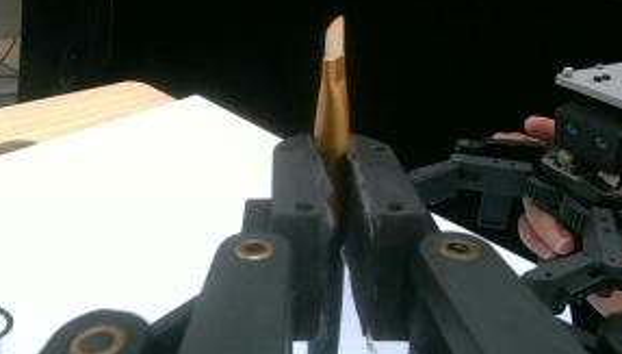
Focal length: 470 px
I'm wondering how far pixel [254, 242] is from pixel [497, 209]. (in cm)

about 27.6 cm

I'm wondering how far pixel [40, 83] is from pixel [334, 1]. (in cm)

about 88.5 cm

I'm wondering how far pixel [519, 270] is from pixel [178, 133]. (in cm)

about 39.6 cm

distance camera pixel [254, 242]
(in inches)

about 2.9 in

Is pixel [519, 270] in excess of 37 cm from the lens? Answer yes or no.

yes

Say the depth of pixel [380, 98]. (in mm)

about 1211 mm

